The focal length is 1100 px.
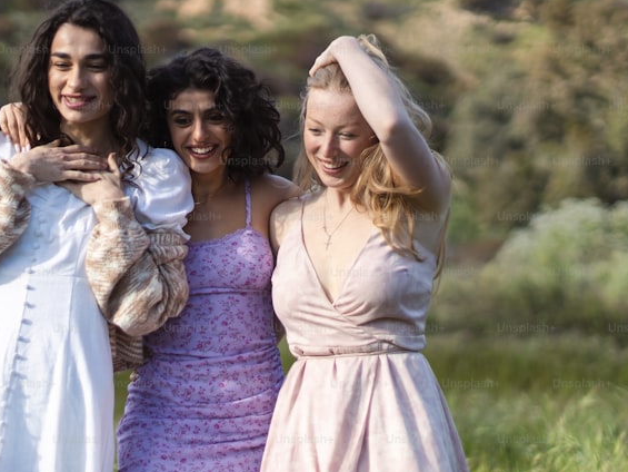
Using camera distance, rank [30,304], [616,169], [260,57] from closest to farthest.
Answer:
[30,304]
[616,169]
[260,57]

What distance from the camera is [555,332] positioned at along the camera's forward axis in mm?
9743

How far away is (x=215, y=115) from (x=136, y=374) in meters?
0.83

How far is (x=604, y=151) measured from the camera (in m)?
12.7

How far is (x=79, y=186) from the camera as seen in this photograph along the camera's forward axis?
306 cm

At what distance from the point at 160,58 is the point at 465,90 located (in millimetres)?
4576

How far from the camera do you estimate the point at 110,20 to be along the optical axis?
309cm

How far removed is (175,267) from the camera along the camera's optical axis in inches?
122

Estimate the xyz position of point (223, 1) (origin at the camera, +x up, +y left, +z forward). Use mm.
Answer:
(3812, 1467, 17864)

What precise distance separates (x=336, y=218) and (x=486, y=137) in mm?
11139

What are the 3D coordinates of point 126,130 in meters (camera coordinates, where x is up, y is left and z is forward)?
(0.30, 0.54, 3.16)

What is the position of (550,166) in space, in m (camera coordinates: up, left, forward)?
(0.81, -2.75, 13.01)

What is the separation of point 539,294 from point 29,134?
25.9ft

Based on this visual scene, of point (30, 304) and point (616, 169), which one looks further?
point (616, 169)

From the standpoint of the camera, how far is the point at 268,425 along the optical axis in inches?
129

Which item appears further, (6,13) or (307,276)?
(6,13)

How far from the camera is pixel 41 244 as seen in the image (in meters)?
3.02

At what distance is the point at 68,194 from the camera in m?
3.07

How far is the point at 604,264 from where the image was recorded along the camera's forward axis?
1078cm

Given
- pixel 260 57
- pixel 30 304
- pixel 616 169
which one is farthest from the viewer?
pixel 260 57

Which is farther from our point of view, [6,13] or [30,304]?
[6,13]

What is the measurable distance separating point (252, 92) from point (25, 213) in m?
0.83

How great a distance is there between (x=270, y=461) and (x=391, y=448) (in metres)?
0.35
